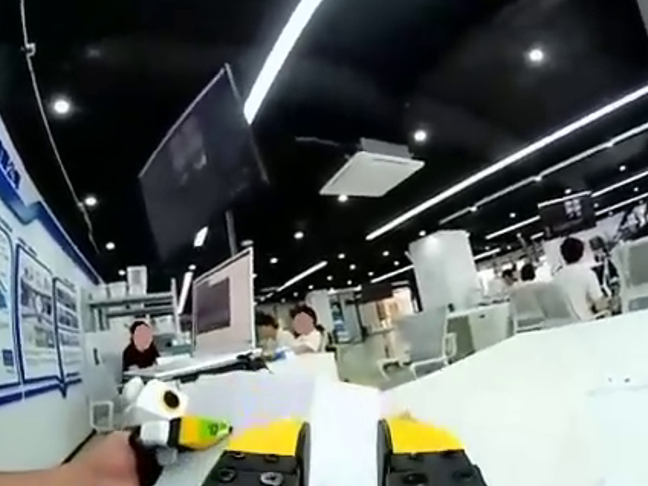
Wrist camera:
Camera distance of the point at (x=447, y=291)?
about 538.3 centimeters
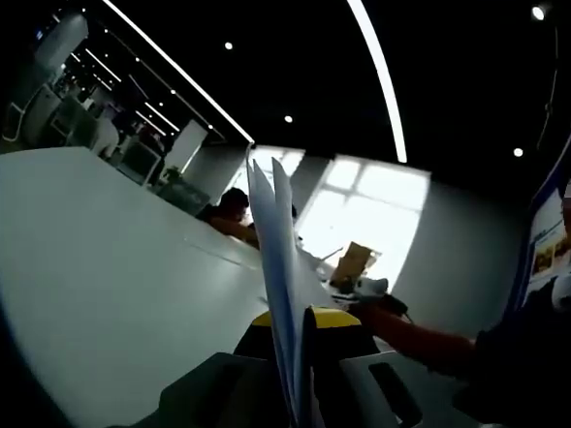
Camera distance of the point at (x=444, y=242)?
about 190.4 centimeters
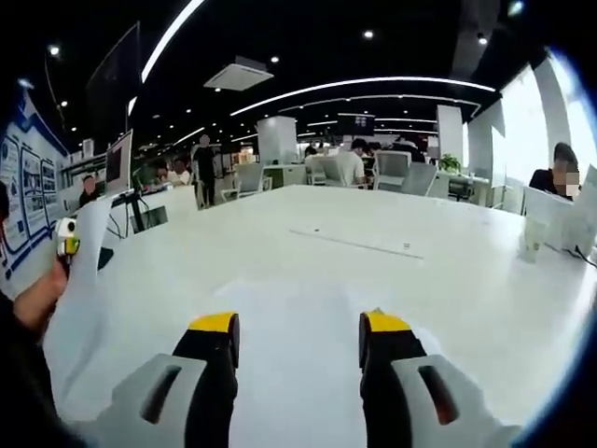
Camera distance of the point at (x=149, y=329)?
about 16.2 centimeters
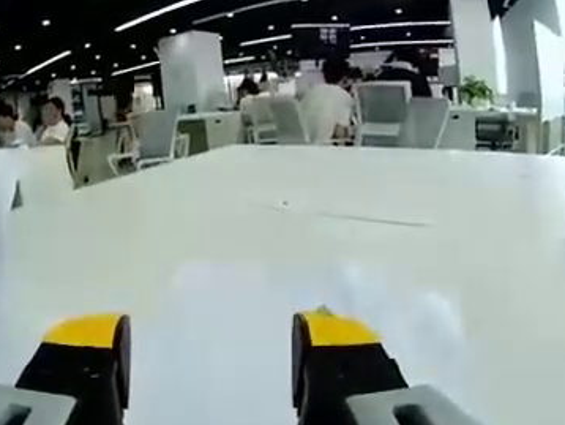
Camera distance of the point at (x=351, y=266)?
about 34.6 centimeters
